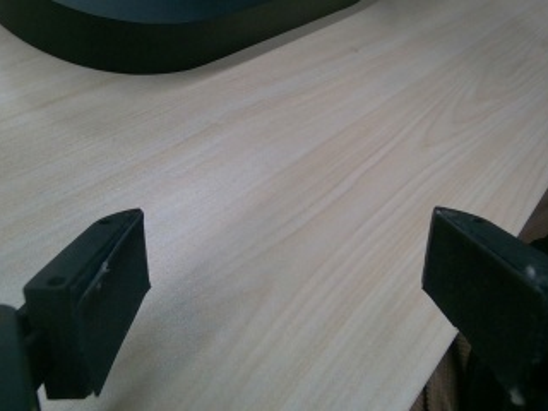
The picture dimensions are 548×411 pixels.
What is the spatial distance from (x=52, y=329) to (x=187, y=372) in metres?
0.073

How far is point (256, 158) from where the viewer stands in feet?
0.592

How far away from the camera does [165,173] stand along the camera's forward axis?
0.159 m

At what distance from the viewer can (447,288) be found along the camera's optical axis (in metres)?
0.090

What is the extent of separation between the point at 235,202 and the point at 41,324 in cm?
10.8

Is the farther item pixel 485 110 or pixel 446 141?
pixel 485 110

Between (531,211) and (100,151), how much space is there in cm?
24.2

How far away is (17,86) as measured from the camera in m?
0.154

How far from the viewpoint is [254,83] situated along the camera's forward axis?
20.5 centimetres

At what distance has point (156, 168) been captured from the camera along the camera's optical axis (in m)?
0.159

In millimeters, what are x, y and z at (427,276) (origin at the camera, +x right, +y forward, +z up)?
(39, 98, -18)

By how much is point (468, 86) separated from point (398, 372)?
0.724 feet

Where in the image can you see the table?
(298, 172)

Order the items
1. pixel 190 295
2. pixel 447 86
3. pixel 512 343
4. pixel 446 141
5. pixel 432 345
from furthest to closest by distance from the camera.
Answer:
pixel 447 86 > pixel 446 141 > pixel 432 345 > pixel 190 295 > pixel 512 343

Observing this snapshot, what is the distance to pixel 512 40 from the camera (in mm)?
345

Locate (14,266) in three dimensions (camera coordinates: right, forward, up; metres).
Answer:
(-0.090, 0.123, -0.021)

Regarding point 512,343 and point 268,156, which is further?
point 268,156

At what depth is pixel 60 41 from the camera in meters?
0.159
